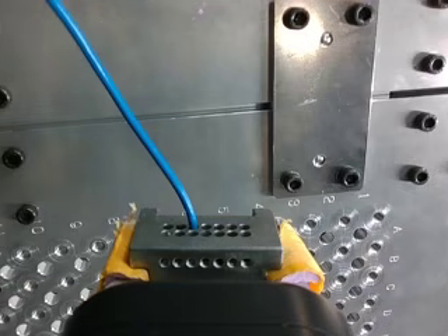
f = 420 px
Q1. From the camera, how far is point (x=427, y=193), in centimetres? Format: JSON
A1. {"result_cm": 25.0}

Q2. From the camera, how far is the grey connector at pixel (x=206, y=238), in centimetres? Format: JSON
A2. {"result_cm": 11.6}

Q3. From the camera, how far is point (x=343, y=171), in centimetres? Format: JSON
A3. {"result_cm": 22.9}

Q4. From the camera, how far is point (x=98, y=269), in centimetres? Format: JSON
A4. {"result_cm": 23.3}

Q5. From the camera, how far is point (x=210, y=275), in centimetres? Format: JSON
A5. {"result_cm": 11.2}

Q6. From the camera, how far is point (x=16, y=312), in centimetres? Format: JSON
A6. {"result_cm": 23.4}

